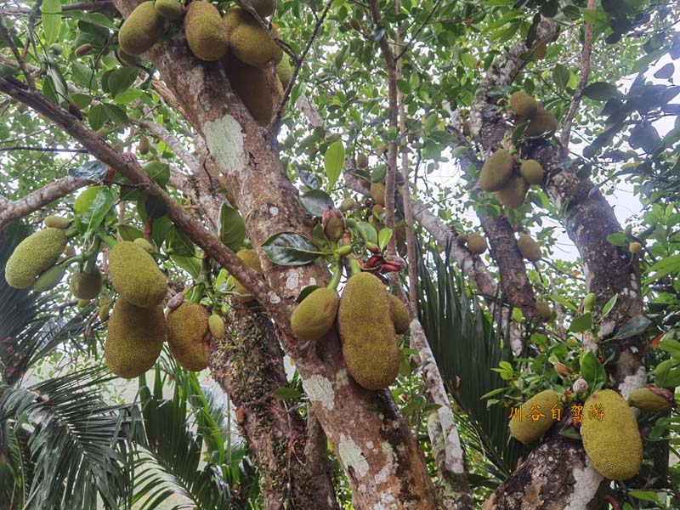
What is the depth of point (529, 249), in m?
2.447
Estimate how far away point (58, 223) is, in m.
0.880
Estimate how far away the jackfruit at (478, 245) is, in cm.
230.5
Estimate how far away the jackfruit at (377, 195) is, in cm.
220.3
